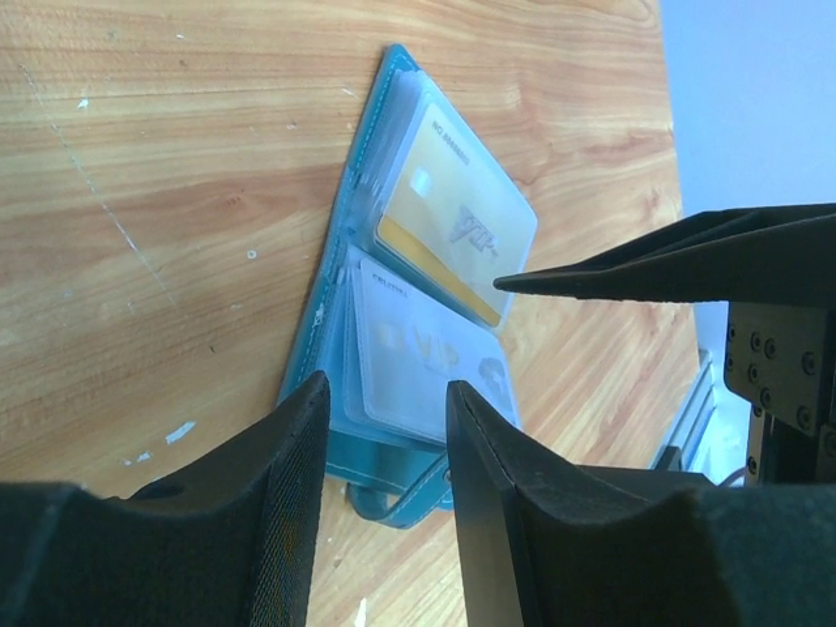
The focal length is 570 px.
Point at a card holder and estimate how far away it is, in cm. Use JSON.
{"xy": [370, 346], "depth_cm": 17.3}
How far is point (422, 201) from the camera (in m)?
0.201
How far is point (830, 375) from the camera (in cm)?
14.3
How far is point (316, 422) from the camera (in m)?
0.118
